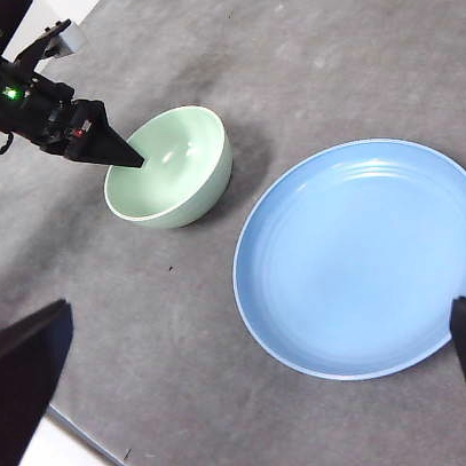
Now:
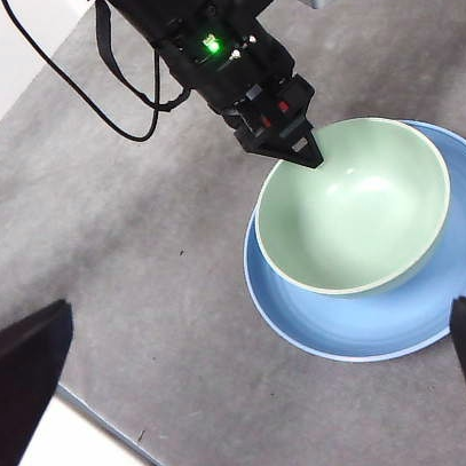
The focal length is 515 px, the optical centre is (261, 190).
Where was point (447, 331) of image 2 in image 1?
[435, 348]
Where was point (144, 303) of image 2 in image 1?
[133, 320]
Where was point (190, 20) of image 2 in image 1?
moved
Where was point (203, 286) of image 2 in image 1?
[192, 303]
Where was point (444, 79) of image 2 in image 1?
[432, 99]
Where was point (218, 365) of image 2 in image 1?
[206, 383]
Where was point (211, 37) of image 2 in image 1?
moved
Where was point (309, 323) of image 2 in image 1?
[298, 340]
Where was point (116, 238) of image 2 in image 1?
[105, 253]
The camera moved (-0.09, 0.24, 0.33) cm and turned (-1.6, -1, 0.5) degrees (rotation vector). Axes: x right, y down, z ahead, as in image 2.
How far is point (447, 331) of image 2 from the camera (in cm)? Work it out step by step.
Match in image 1: (435, 348)
Lens distortion: small
Corrected for the turn = (435, 348) rotated by (1.6, 1, -0.5) degrees = (445, 332)
Parallax in x = 445 − 447 = -2 px, too small to triangulate
Depth by eye ≈ 32.0 cm
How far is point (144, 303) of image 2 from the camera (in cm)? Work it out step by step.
Match in image 1: (133, 320)
Lens distortion: small
Corrected for the turn = (133, 320) rotated by (1.6, 1, -0.5) degrees = (144, 305)
Parallax in y = 305 − 303 = 2 px, too small to triangulate
Depth by eye ≈ 47.1 cm
